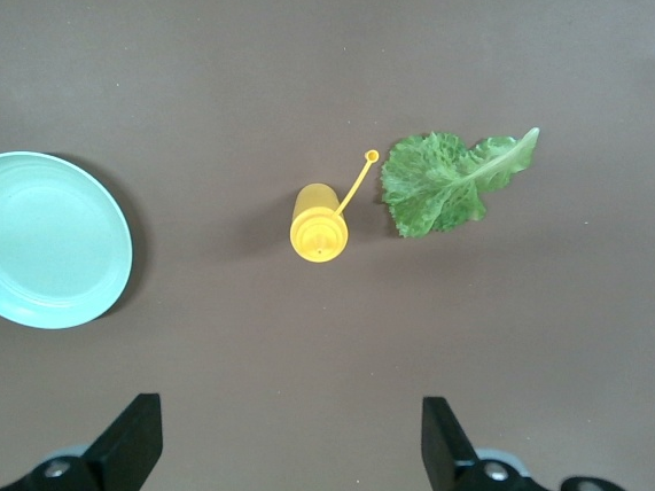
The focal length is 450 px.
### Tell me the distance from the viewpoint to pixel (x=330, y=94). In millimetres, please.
Somewhere near 469 mm.

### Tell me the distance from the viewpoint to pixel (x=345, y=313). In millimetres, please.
Somewhere near 541 mm.

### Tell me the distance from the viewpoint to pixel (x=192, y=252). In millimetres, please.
Somewhere near 510 mm.

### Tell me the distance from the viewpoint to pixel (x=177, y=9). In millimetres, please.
Somewhere near 440 mm.

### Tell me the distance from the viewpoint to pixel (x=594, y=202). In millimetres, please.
Somewhere near 515 mm.

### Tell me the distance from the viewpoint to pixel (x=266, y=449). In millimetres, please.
Somewhere near 592 mm.

